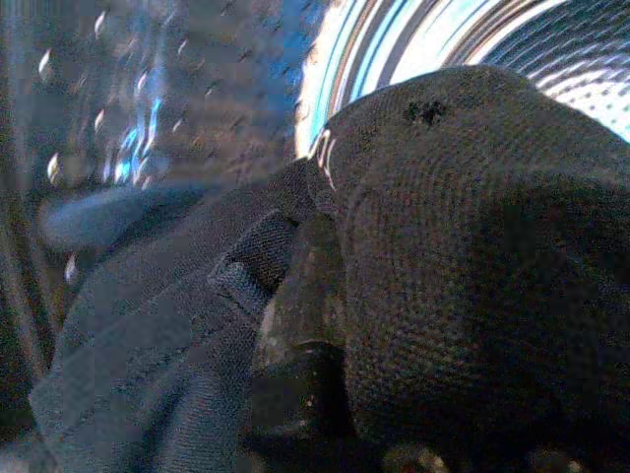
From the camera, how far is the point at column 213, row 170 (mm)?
roughly 391 mm
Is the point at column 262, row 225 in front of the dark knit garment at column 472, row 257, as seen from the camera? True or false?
false
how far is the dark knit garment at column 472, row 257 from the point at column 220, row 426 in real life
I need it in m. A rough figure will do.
roughly 0.06 m
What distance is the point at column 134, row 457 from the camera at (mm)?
roughly 93 mm
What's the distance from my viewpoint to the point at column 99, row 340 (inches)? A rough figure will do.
roughly 4 in
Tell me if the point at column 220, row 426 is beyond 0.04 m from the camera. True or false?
true
